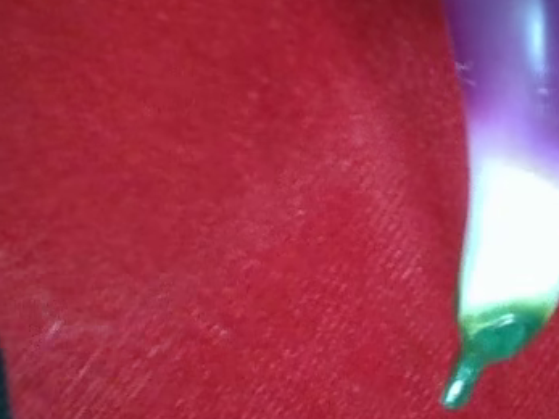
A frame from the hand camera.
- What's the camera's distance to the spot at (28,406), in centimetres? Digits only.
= 29.9
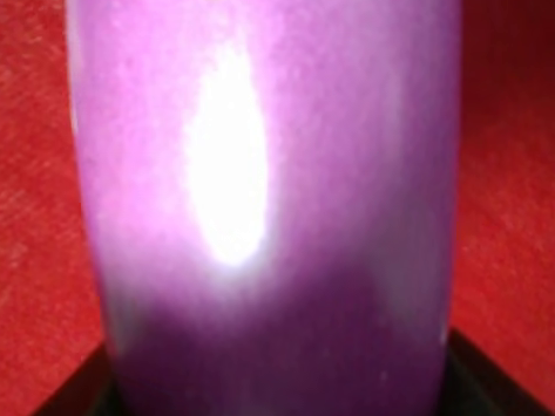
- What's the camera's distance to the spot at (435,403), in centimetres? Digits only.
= 9.6
